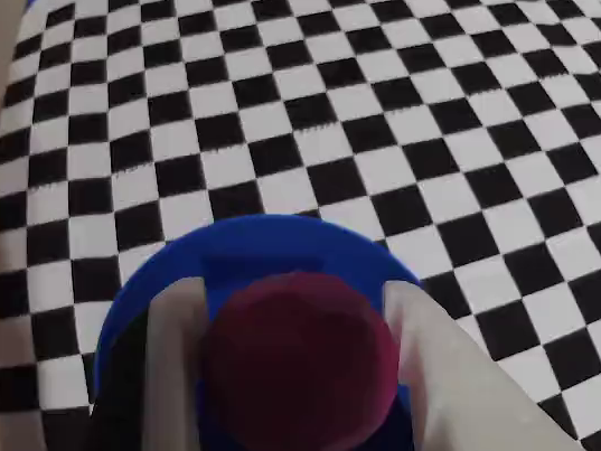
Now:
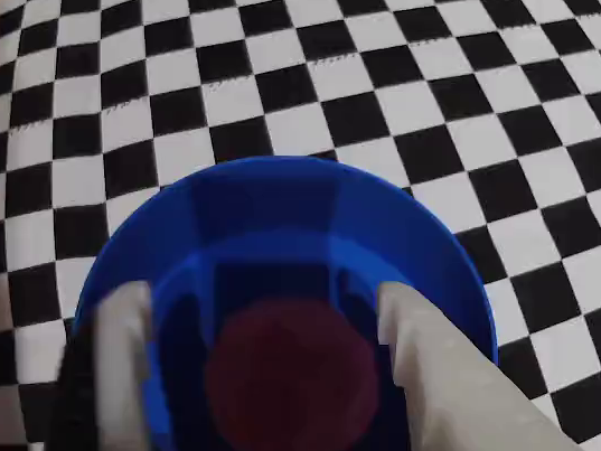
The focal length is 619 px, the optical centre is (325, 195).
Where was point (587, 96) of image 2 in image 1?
[547, 152]
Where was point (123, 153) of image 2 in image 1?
[132, 212]
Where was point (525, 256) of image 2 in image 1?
[488, 296]
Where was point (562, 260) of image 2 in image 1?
[522, 298]
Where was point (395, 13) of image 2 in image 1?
[373, 85]
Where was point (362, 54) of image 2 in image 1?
[342, 123]
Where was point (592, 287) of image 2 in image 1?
[550, 320]
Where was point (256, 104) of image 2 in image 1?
[249, 169]
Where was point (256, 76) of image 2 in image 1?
[249, 145]
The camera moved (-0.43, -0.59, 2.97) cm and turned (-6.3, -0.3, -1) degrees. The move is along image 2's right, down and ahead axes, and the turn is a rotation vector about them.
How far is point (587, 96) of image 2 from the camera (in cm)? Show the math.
In image 1: (547, 152)
Lens distortion: too large to triangulate
Estimated depth: about 22.3 cm
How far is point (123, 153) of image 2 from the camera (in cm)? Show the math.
In image 1: (132, 212)
Lens distortion: too large to triangulate
Estimated depth: about 21.6 cm
